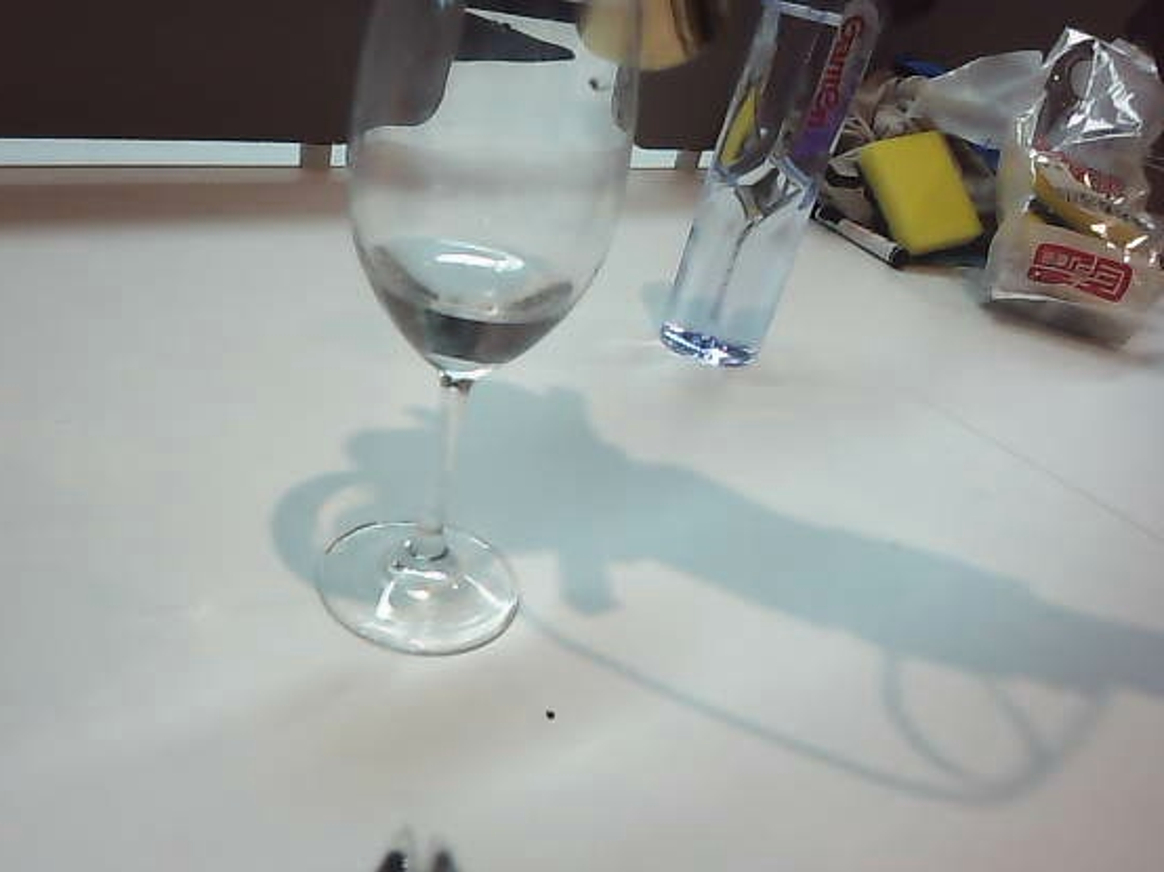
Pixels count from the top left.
Question: From the camera's point of view, which is nearer: the yellow sponge or the bottle @ 812,47?
Answer: bottle

Question: I'm about to grab the yellow sponge. How wide is it, in centimeters? Number only.
Answer: 7.2

